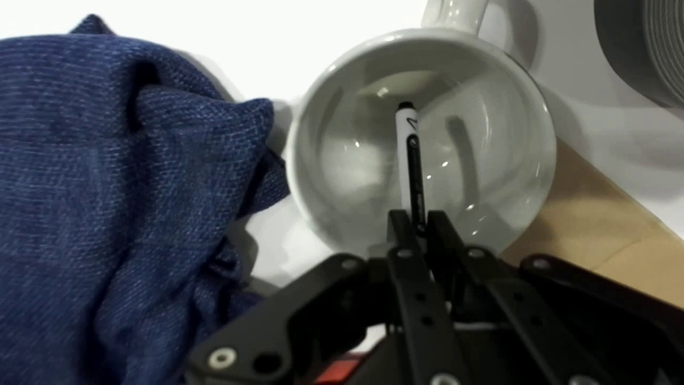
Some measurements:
Between the spot at (71, 300) and the pen @ (408, 161), the object deeper in the scene is the spot at (71, 300).
Between the spot at (568, 63) and the spot at (420, 225), the object deeper in the scene is the spot at (568, 63).
Measured in 3D, the distance from the spot at (420, 225) to the pen @ (408, 161) is 2.9 cm.
The distance separating the spot at (96, 259) and the spot at (554, 20) is roughly 30.2 cm.
Measured point to point, the spot at (568, 63) and the spot at (106, 245) are 29.5 cm apart.
